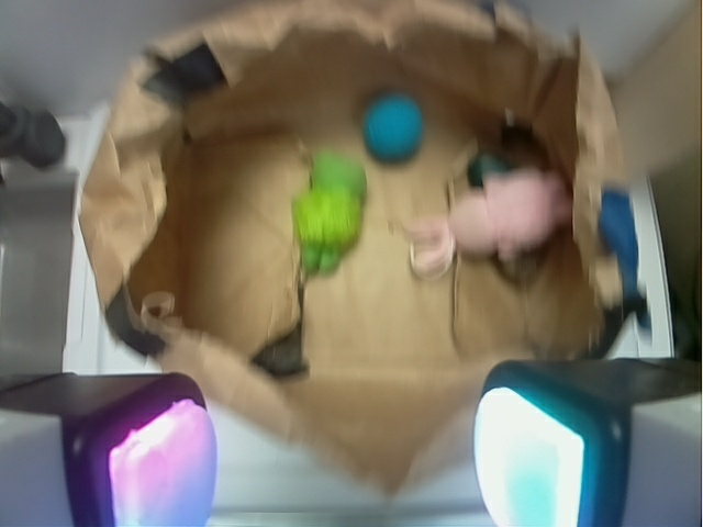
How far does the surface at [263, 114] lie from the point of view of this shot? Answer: 25.8 cm
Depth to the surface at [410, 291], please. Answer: 24.7 cm
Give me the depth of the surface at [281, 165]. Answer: 26.0 cm
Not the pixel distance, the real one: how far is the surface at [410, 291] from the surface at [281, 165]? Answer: 12.8 cm
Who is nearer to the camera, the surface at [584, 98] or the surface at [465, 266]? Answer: the surface at [584, 98]
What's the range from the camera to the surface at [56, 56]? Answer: 23.3 cm
